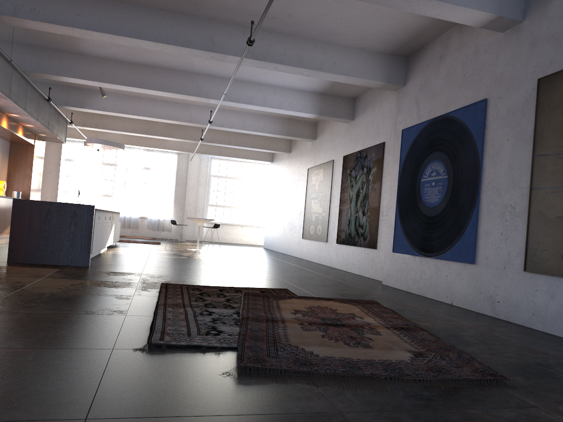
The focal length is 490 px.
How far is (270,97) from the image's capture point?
10728 mm

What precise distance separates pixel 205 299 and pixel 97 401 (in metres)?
3.00

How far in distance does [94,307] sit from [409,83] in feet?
20.4

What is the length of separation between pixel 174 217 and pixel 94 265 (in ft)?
44.4

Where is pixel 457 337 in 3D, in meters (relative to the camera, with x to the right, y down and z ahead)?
(1.37, 1.02, 4.32)

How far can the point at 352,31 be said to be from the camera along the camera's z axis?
752cm

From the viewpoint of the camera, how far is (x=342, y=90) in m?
10.7

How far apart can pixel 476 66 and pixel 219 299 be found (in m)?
4.50

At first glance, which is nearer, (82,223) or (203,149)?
(82,223)

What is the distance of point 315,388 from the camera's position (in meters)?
2.59

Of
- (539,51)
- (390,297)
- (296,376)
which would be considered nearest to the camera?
(296,376)

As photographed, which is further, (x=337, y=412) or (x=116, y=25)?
(x=116, y=25)

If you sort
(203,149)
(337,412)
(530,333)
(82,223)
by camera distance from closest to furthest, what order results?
(337,412) < (530,333) < (82,223) < (203,149)

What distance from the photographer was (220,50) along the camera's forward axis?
7.57m

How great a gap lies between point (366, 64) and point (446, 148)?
7.45 ft

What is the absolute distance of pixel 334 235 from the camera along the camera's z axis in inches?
468

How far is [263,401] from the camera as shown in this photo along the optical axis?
233 centimetres

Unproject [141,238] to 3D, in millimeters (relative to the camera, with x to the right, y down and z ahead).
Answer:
(-6263, 665, 18917)

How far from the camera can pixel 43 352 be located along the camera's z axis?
9.32 ft

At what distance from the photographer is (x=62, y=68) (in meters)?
9.58

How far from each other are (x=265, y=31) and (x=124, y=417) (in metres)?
6.92

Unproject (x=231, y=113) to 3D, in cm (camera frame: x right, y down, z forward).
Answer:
(-196, -298, 1340)

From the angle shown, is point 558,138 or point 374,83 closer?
point 558,138
